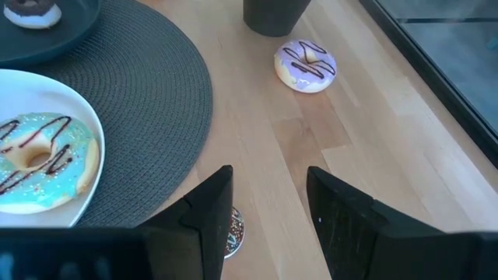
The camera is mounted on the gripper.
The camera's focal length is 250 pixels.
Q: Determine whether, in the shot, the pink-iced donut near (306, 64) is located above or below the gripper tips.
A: above
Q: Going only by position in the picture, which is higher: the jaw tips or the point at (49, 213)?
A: the jaw tips
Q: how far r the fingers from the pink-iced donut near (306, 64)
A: 250 millimeters
